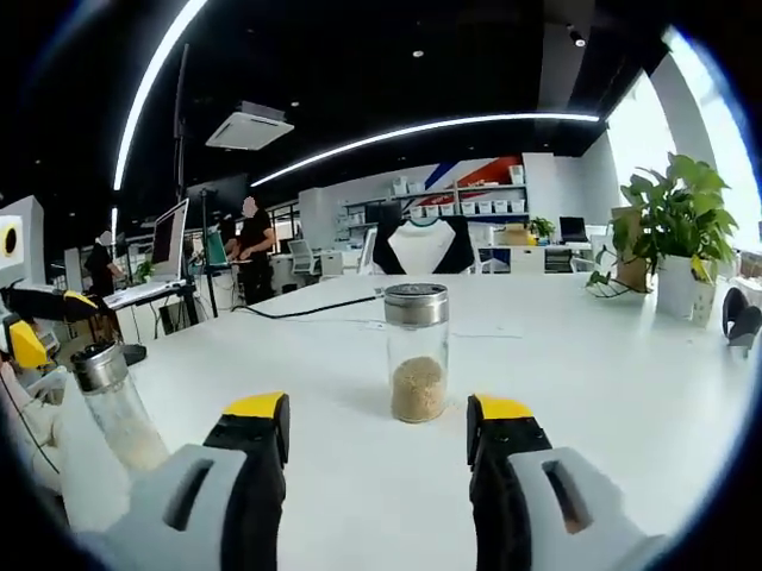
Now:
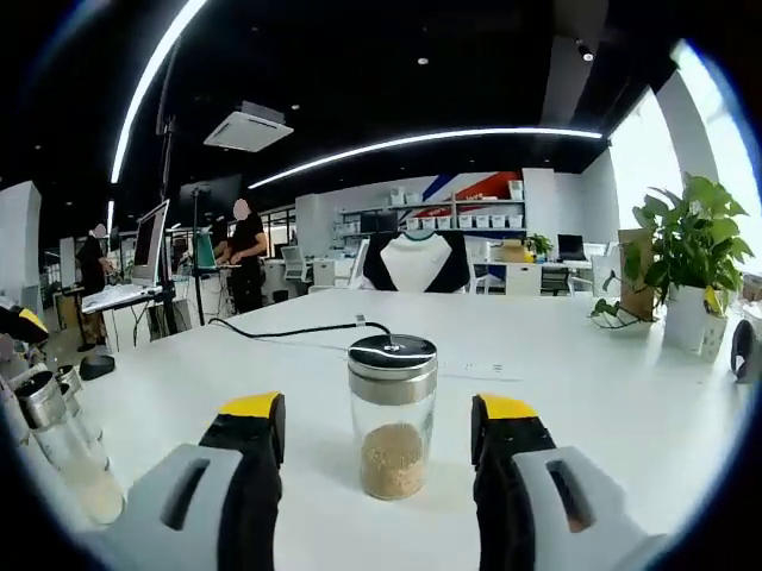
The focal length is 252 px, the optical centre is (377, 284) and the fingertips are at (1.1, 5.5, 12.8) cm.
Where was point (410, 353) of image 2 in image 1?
[429, 289]
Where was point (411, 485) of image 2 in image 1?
[436, 406]
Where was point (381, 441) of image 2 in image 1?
[409, 371]
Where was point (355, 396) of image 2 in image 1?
[389, 325]
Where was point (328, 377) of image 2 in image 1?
[350, 344]
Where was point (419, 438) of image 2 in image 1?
[438, 365]
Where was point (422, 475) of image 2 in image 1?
[443, 398]
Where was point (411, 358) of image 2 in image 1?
[429, 293]
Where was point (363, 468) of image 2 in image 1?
[393, 393]
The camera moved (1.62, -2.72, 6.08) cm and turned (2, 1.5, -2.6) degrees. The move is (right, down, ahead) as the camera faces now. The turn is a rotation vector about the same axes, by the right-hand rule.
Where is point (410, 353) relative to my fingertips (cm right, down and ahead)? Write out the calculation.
In image 1: (429, 289)
Lens distortion: small
Corrected for the turn = (429, 289) rotated by (-2, -1.5, 2.6) degrees = (422, 300)
Disparity in y = 300 - 353 = -53 px
Pixels from centre = 300 - 284 = 16 px
Depth = (focal length * move down - pixels from centre * move ahead) / disparity = (252 * (-2.72) - 16 * 6.08) / (-53) = (-685.44 - 97.28) / (-53) = -782.72 / (-53) = 14.8 cm
Right of the camera: about 2.0 cm
Down from the camera: about 4.2 cm
From the fingertips = (right, down, depth) - fingertips = (2.0, 4.2, 14.8) - (1.1, 5.5, 12.8) = (0.9, -1.3, 2.0) cm
Between the fingers? no
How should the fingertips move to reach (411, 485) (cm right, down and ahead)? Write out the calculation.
In image 1: (436, 406)
Lens distortion: too large to triangulate
Depth: about 14.0 cm
Right of the camera: about 2.5 cm
Down from the camera: about 14.9 cm
From the fingertips = (right, down, depth) - fingertips = (2.5, 14.9, 14.0) - (1.1, 5.5, 12.8) = (1.4, 9.4, 1.2) cm
Between the fingers? no
